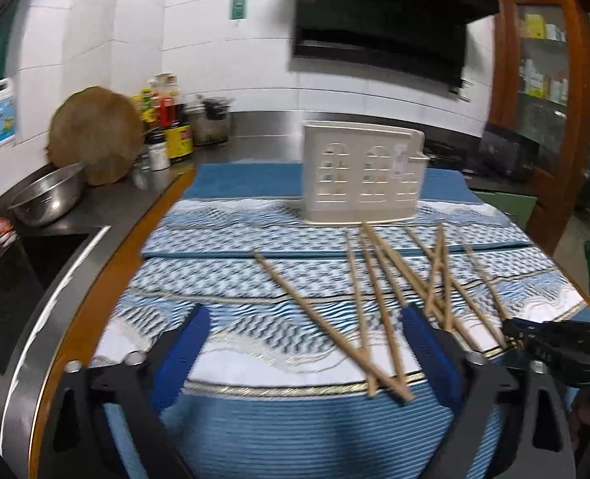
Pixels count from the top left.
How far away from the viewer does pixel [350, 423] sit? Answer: 14.3 centimetres
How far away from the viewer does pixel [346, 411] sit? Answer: 15.1 centimetres
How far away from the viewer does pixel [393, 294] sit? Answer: 25.3 centimetres
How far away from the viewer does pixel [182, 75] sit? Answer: 89.3 centimetres
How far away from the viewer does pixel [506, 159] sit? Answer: 81.2 centimetres
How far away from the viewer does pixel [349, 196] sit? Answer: 34.7 centimetres
